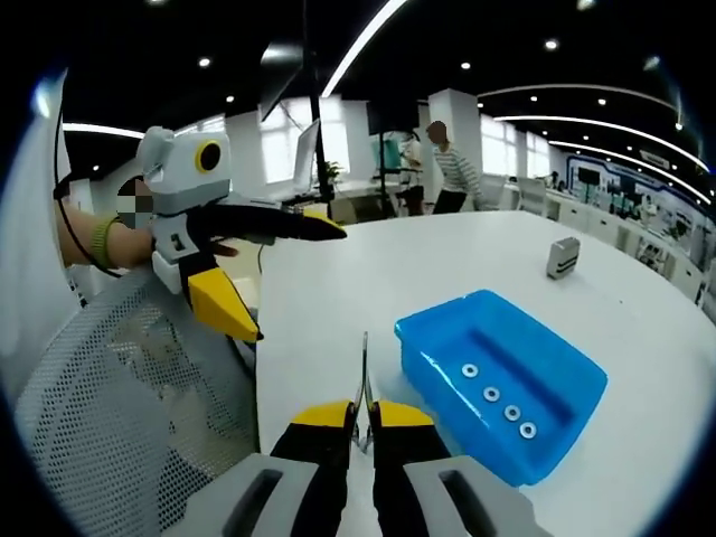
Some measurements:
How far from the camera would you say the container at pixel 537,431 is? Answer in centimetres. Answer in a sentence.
Judging by eye, the container at pixel 537,431 is 12.3 centimeters from the camera.

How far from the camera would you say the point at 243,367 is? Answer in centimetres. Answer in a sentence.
Judging by eye, the point at 243,367 is 22.1 centimeters from the camera.

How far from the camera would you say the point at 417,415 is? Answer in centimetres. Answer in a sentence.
Judging by eye, the point at 417,415 is 8.5 centimeters from the camera.

